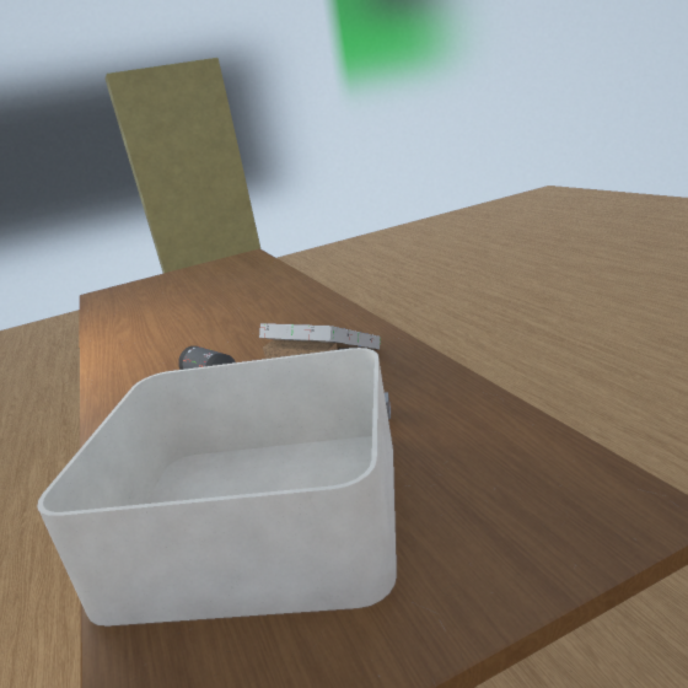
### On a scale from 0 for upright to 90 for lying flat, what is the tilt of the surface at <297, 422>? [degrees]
~0 deg

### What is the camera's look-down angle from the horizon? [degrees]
~23 deg

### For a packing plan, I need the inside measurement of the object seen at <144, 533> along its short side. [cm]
~29cm

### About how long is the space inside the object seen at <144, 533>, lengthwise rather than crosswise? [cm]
~32cm

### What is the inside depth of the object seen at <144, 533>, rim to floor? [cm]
~14cm

